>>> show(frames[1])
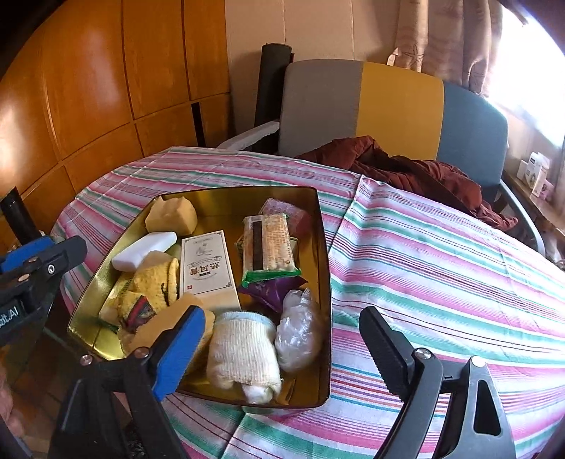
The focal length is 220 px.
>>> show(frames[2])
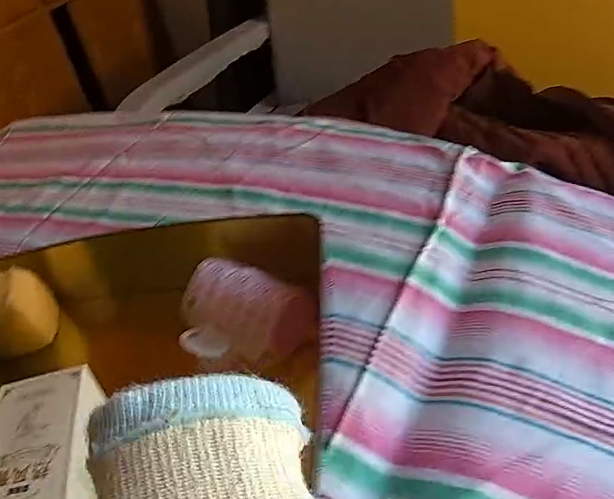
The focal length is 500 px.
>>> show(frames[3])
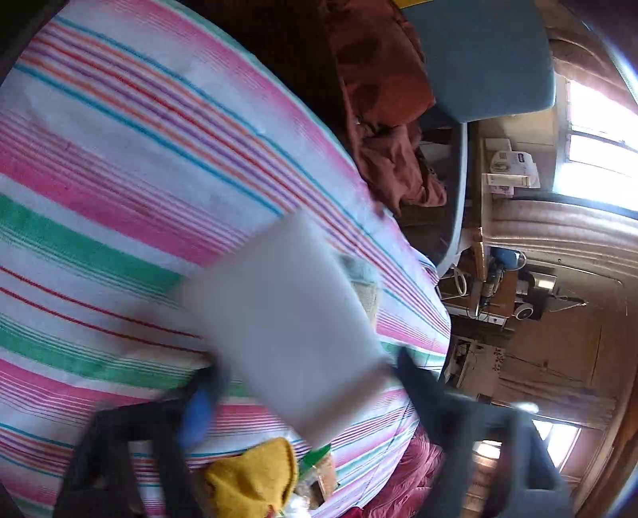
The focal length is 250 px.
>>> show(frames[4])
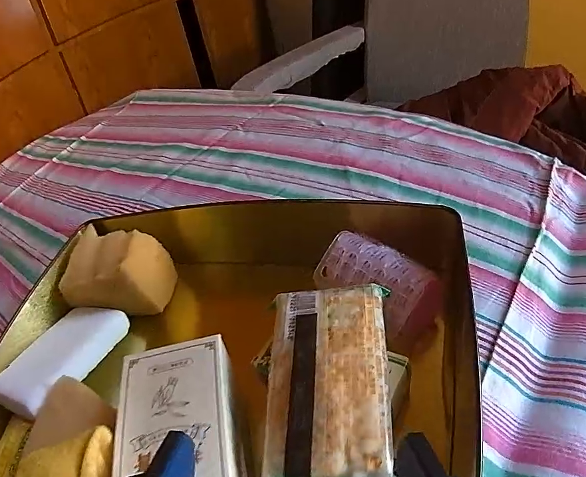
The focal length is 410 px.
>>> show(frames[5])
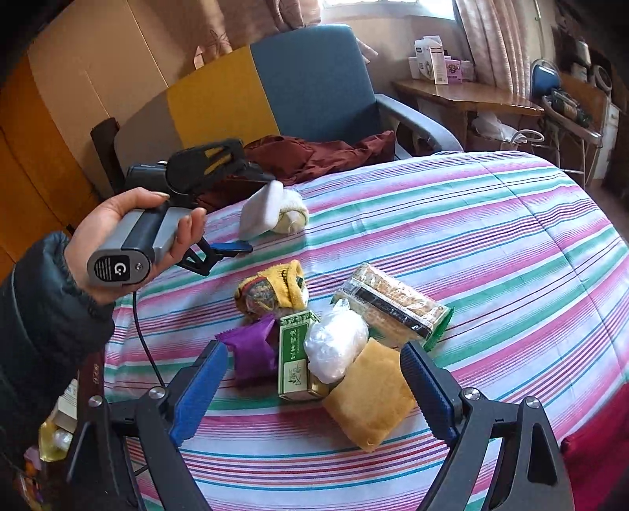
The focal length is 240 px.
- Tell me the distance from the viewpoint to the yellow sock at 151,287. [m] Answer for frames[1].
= 0.163
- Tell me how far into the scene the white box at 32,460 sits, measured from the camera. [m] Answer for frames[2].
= 0.173
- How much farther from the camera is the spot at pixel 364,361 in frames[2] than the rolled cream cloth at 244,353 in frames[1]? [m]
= 0.121
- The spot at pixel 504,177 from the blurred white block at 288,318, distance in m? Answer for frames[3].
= 1.045
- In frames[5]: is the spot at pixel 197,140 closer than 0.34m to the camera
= No
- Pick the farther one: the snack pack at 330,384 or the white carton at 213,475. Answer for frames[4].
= snack pack
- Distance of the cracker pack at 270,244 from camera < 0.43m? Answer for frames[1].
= Yes
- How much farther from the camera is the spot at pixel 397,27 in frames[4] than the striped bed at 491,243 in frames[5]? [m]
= 0.620
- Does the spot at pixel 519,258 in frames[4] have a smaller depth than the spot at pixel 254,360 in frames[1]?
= No
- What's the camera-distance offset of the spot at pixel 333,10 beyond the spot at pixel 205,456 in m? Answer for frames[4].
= 0.838
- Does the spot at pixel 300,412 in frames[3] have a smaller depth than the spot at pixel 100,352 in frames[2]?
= Yes
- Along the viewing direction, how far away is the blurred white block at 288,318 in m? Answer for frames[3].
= 0.087
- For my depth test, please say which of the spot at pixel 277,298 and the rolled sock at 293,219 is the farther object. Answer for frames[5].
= rolled sock at 293,219
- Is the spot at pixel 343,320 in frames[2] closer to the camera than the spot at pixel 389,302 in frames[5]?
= No
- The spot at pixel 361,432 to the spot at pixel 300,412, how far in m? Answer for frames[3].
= 0.228
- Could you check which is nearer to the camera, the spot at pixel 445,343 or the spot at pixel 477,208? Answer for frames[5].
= spot at pixel 445,343
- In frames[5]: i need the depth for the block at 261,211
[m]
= 0.273
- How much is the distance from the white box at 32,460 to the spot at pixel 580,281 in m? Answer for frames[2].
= 0.333
